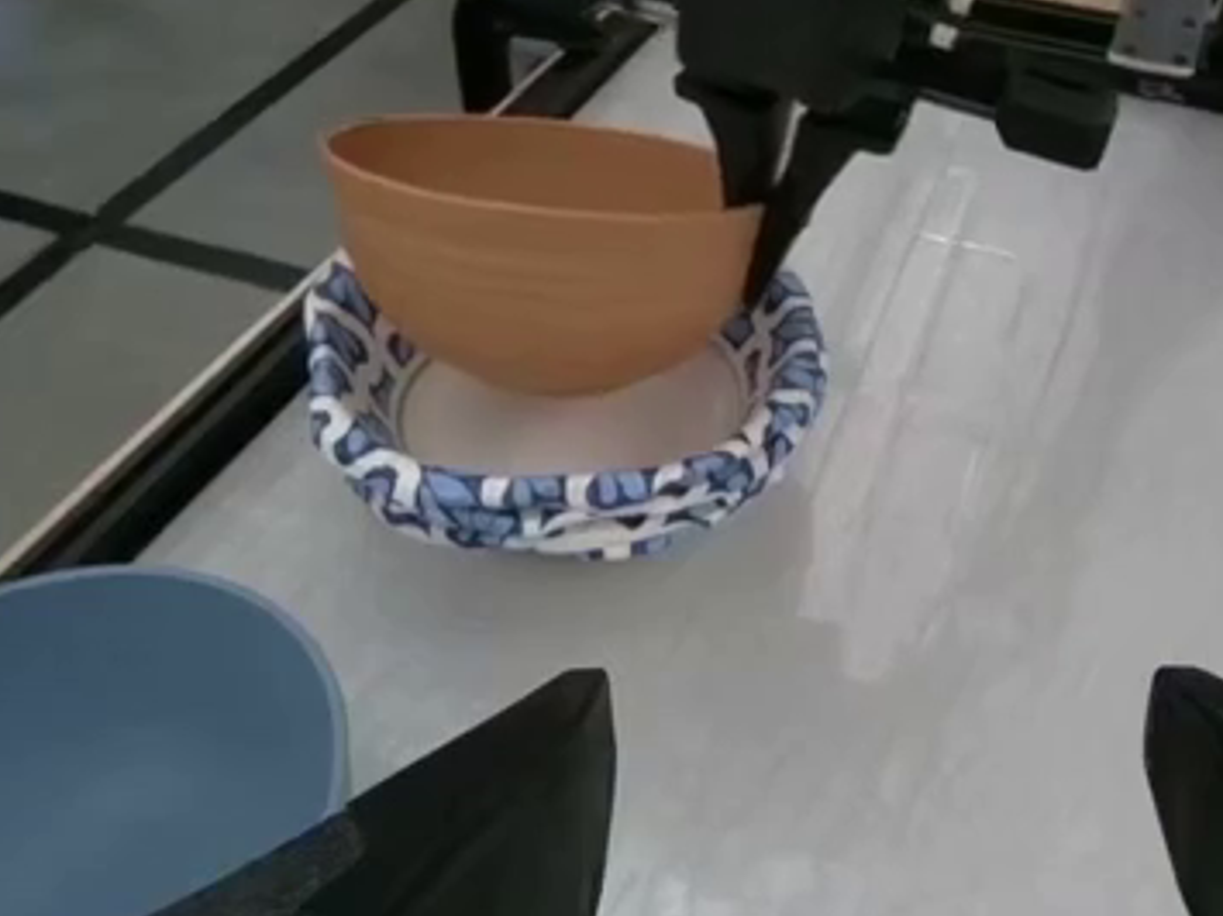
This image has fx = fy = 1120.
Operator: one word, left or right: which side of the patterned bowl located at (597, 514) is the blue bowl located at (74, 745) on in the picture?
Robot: left
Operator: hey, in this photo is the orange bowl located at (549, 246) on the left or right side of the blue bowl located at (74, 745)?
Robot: right
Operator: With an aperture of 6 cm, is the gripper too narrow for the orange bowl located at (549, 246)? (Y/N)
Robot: Y
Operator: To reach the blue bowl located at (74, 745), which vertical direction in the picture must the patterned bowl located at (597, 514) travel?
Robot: down
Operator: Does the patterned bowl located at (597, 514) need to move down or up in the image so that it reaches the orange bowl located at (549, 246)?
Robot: up
